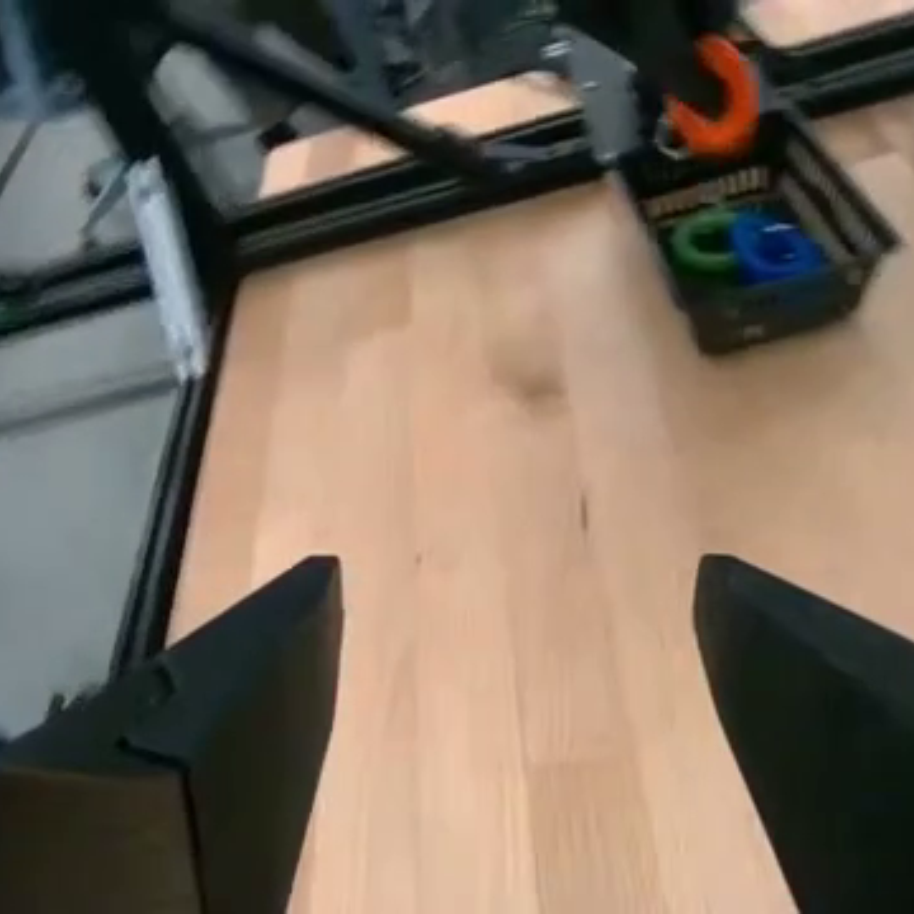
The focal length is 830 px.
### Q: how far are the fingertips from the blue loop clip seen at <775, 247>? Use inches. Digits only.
17.2

